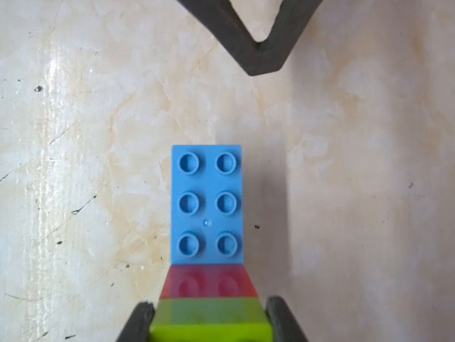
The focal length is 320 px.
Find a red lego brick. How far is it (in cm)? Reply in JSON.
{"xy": [202, 282], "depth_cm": 11.2}
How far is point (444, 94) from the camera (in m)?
0.207
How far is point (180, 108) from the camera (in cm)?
20.2
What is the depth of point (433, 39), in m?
0.211
